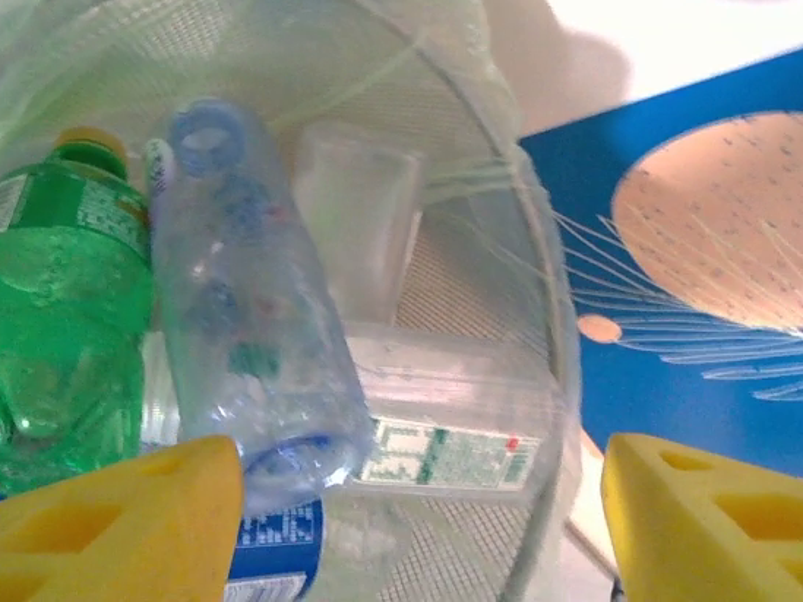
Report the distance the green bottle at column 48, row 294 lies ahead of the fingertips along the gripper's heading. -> approx. 67 mm
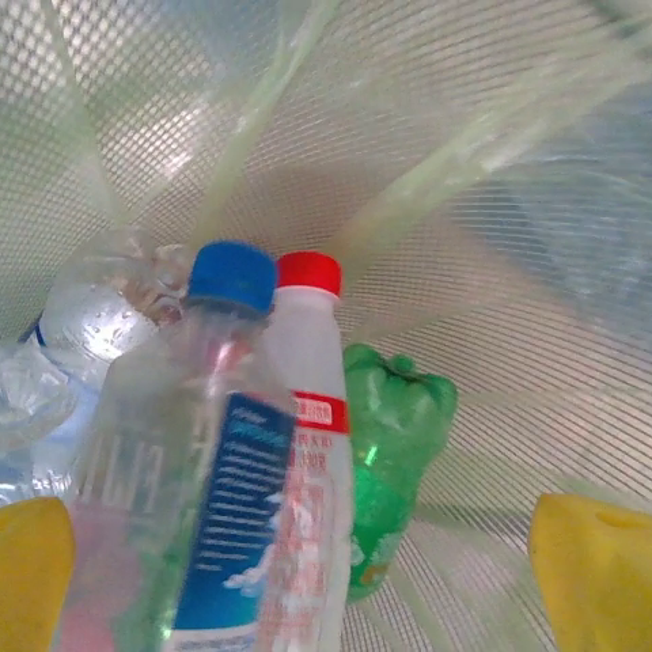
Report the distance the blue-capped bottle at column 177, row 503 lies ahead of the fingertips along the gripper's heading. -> approx. 36 mm
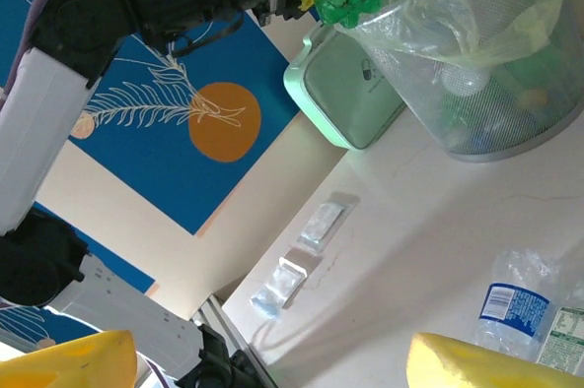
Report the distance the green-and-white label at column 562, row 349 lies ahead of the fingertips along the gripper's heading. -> approx. 166 mm
